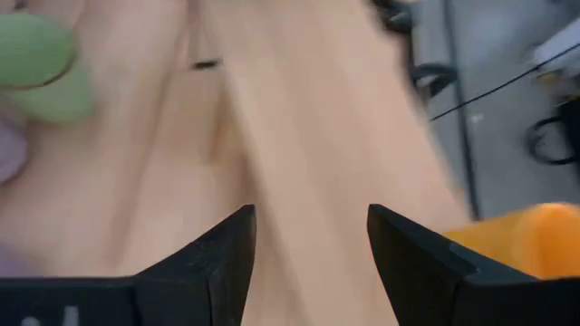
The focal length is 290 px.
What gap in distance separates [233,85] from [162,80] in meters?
0.193

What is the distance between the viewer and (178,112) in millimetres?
405

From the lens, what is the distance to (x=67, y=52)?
29.9 centimetres

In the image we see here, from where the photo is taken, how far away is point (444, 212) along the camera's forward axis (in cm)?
29.1

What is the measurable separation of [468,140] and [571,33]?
1141mm

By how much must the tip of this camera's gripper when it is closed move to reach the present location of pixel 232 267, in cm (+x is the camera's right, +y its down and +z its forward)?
(-2.5, 0.7, -3.6)

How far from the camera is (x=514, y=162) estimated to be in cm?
166.5

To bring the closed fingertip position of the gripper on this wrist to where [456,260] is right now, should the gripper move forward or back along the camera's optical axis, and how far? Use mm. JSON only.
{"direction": "back", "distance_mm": 44}

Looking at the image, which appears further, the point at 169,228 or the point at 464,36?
the point at 464,36

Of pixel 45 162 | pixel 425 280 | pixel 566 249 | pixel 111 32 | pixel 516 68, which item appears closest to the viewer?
pixel 425 280

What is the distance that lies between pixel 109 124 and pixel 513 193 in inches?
75.03

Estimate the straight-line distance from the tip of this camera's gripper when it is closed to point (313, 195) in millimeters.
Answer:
152

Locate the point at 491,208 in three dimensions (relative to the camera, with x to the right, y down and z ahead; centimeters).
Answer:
(105.4, 22.5, 150.5)

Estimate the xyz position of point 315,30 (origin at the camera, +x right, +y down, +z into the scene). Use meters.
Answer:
(0.031, -0.150, 0.324)

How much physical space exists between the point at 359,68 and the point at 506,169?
1.741 metres

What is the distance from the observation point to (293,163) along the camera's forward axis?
10.46 inches

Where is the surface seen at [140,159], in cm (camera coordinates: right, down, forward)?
(-18.8, -0.7, 37.0)

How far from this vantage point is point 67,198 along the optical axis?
1.096 feet

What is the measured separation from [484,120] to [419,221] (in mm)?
1803

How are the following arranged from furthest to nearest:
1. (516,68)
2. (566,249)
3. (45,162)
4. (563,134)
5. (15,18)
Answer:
(516,68) → (563,134) → (45,162) → (15,18) → (566,249)

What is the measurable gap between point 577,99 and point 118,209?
2.775 meters

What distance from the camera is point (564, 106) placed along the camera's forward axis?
1890mm

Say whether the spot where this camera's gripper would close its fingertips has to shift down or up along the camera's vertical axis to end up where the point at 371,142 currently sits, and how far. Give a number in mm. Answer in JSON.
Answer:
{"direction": "up", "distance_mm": 41}

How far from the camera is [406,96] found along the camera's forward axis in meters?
0.328

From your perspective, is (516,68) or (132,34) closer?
(132,34)

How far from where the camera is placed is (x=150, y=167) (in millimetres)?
371

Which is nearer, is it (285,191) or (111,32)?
(285,191)
